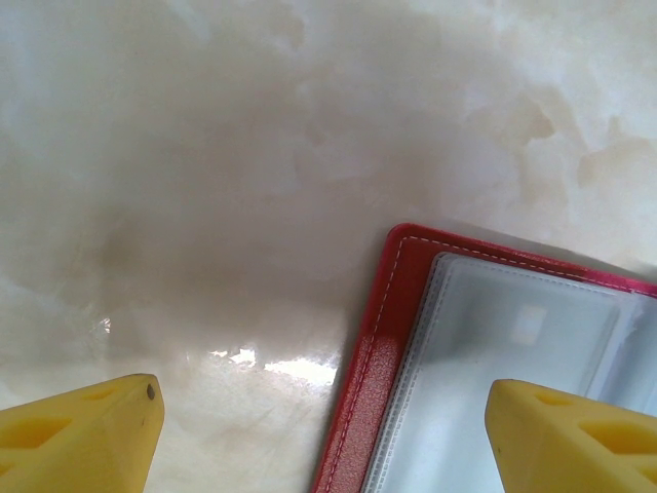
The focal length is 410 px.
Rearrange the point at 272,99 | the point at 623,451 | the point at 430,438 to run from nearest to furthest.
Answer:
the point at 623,451, the point at 272,99, the point at 430,438

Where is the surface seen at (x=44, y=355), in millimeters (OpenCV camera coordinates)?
(-71, 27, 103)

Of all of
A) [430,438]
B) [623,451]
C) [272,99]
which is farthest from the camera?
[430,438]

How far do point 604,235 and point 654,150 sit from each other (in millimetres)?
26

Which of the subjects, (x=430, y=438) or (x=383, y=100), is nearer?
(x=383, y=100)

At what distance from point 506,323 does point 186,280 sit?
91 mm

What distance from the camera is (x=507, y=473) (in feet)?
0.279

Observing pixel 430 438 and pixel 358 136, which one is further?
pixel 430 438

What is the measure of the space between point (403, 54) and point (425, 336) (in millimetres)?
74

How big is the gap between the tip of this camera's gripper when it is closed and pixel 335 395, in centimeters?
2.4

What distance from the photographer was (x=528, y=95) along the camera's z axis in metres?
0.103

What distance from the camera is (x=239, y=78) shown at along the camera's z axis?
9.4cm

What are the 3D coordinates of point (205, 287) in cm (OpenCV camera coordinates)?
(-3.0, 1.0, 10.4)

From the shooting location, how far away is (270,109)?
0.096 metres

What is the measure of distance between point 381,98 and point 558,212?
0.196 ft

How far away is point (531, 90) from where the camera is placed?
0.103 meters

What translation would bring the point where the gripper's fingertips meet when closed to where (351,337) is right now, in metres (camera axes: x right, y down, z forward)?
(0.008, -0.010, 0.019)

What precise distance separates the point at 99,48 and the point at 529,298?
12.6 cm

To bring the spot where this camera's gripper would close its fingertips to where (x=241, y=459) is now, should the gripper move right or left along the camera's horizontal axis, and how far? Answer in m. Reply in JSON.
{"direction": "left", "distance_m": 0.024}

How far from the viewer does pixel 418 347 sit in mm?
115

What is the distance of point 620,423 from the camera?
0.070 metres

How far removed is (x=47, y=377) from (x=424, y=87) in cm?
12.2

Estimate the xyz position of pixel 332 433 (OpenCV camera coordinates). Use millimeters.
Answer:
(3, 54, 119)

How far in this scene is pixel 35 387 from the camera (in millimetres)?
105

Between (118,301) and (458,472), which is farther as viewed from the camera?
(458,472)

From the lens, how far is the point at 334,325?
111 mm

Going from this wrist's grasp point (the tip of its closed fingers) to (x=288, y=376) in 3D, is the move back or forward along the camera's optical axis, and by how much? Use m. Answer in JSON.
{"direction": "forward", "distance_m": 0.019}
